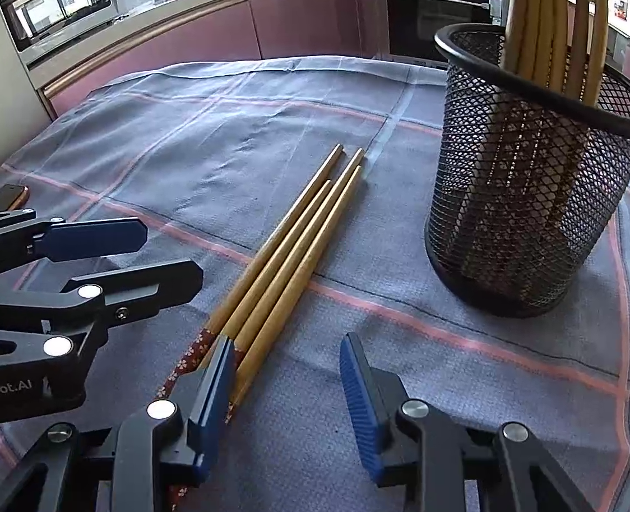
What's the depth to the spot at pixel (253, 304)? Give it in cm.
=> 14.3 centimetres.
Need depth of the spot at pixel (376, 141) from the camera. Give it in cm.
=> 22.0 centimetres.
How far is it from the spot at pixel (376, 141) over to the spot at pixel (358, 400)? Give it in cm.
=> 17.8 centimetres.
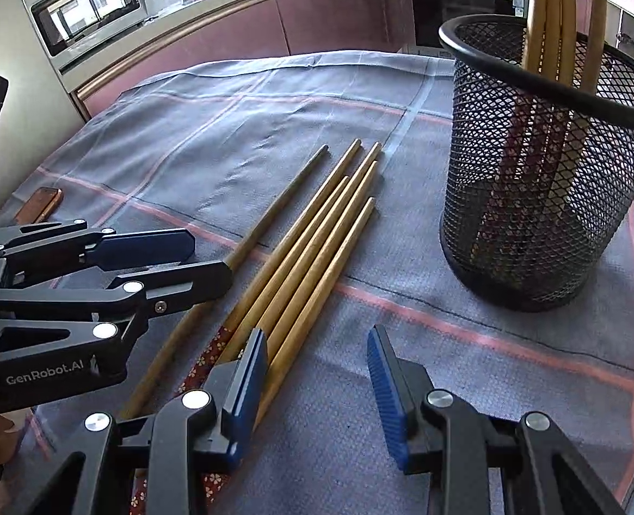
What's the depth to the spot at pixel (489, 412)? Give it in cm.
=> 9.9 centimetres.
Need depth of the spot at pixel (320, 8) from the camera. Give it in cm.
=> 107.2 centimetres.
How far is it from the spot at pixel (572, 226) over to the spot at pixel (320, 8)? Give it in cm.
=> 140.0 centimetres.
